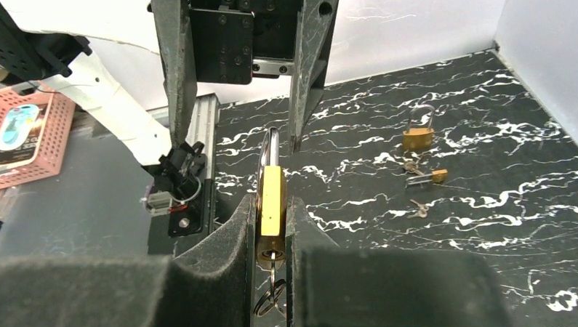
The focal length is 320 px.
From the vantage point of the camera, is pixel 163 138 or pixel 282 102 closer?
pixel 163 138

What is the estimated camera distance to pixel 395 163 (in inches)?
24.54

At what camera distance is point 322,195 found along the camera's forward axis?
0.610 metres

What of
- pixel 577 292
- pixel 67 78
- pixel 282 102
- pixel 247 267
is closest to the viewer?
pixel 247 267

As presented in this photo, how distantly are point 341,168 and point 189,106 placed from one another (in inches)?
19.13

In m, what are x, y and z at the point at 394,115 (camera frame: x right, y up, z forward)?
(0.235, 0.108, 0.702)

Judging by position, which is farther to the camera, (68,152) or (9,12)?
(68,152)

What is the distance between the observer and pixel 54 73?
15.66 inches

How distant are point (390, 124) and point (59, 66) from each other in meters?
0.589

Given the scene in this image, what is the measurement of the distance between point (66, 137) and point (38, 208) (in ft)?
0.674

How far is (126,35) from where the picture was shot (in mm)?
331

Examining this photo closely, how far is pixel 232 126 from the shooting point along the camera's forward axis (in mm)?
776

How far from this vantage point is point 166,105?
87.1cm

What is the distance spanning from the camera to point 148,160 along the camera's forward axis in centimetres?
53.7

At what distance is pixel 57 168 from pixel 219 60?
30.87 inches

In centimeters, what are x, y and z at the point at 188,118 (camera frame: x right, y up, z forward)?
(-5.8, 2.6, 18.3)

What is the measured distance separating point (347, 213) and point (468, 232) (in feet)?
0.658

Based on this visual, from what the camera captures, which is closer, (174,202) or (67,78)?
(67,78)

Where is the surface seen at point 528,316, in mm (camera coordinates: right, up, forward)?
(335, -213, 431)

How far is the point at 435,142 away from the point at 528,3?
37.0 centimetres

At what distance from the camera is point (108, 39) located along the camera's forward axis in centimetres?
34.5

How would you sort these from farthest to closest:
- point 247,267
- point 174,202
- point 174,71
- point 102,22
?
point 174,202 > point 102,22 > point 174,71 > point 247,267

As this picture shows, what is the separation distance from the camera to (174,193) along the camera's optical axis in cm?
61.2
